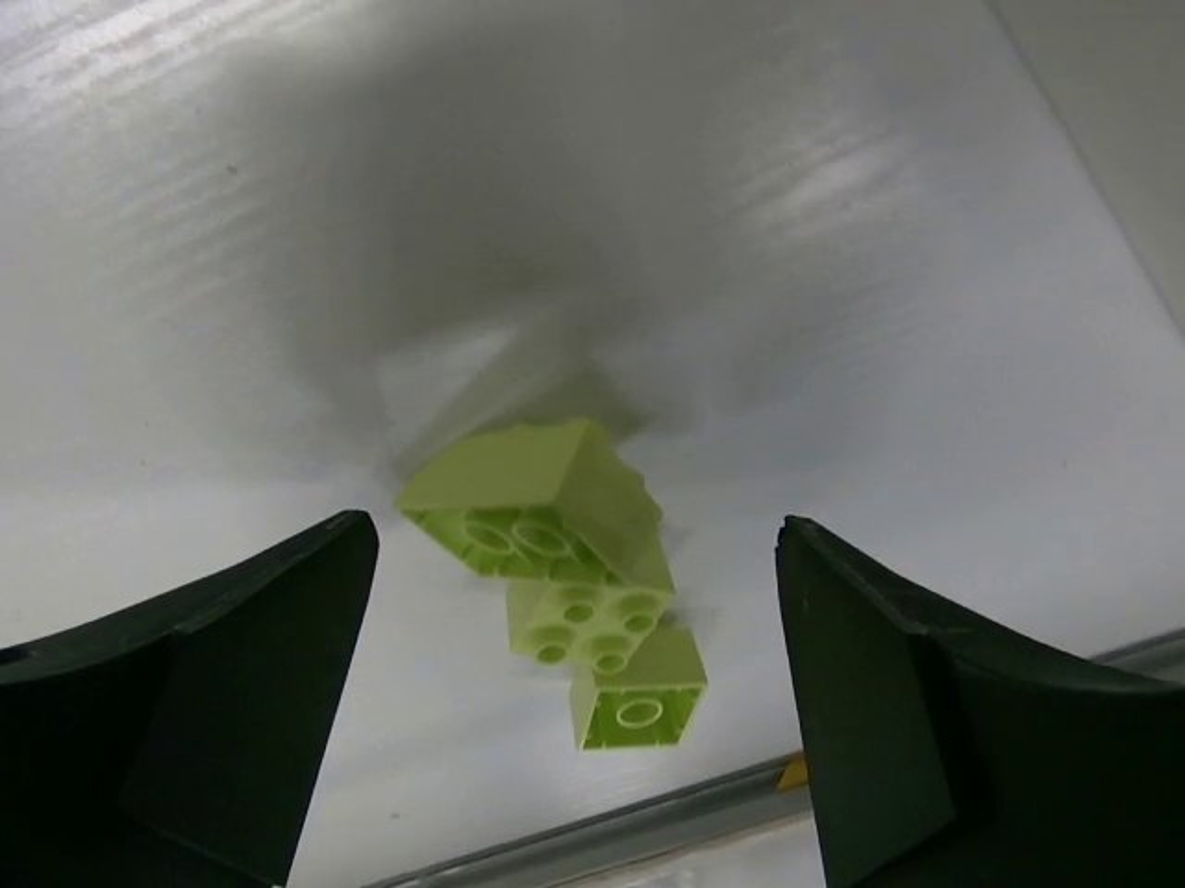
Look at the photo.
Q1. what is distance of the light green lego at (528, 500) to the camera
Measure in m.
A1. 0.134 m.

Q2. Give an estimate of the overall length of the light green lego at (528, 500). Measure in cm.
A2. 5.5 cm.

